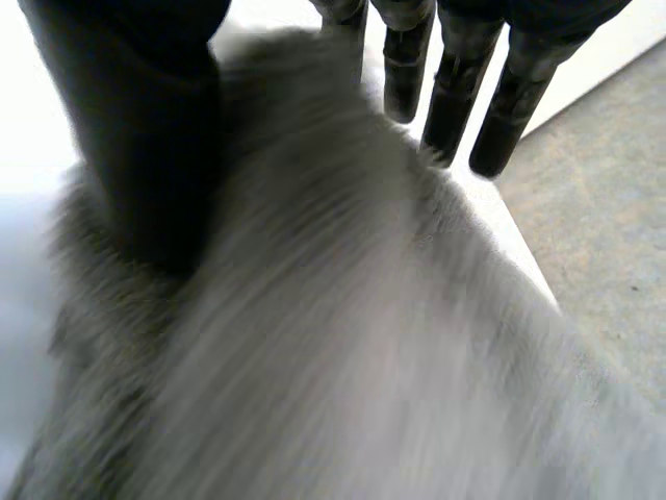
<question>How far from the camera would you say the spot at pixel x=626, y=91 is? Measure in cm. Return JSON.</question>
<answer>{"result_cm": 69}</answer>
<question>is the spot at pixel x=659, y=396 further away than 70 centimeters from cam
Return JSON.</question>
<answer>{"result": false}</answer>
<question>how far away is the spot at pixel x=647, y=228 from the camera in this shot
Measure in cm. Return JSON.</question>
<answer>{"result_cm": 59}</answer>
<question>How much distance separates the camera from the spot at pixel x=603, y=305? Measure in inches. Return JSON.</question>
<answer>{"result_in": 23}</answer>
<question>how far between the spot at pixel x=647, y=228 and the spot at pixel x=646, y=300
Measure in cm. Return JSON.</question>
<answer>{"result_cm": 11}</answer>
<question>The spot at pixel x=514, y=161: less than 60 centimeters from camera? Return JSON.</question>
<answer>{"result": false}</answer>
